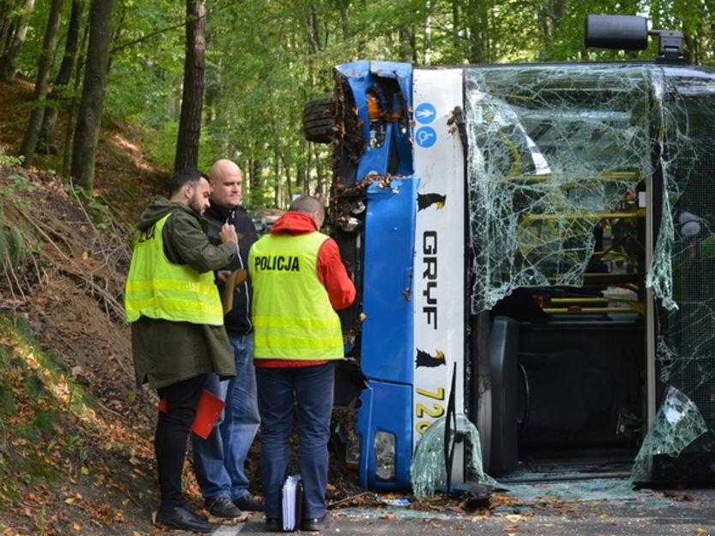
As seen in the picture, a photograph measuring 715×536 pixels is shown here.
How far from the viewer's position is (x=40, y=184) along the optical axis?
39.6 ft

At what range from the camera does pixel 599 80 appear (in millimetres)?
8078

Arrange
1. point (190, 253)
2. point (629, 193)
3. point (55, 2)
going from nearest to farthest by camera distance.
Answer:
point (190, 253) → point (629, 193) → point (55, 2)

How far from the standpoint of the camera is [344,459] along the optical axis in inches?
319

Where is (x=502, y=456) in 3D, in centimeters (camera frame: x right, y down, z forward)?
(97, 126, 826)

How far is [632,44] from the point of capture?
355 inches

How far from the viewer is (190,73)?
65.0 ft

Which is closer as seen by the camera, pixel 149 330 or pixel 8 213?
pixel 149 330

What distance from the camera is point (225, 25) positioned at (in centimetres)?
2408

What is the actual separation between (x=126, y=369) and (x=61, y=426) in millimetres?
1894

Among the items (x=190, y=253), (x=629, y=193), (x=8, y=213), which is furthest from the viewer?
(x=8, y=213)

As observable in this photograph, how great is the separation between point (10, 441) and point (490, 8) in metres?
21.3

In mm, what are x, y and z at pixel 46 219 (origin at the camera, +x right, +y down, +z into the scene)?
(-2781, -433, 11075)

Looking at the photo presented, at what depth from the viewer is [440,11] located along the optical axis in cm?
3009

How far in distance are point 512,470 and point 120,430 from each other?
270cm

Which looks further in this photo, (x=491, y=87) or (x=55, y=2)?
(x=55, y=2)

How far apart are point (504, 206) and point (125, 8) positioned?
13838 millimetres

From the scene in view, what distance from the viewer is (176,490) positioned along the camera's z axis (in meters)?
7.14

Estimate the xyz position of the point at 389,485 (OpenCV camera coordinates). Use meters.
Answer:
(0.21, 1.42, 8.04)

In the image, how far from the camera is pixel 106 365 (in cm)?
954

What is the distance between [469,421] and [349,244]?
1.39m

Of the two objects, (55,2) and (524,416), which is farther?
(55,2)

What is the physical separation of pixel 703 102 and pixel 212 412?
12.2ft
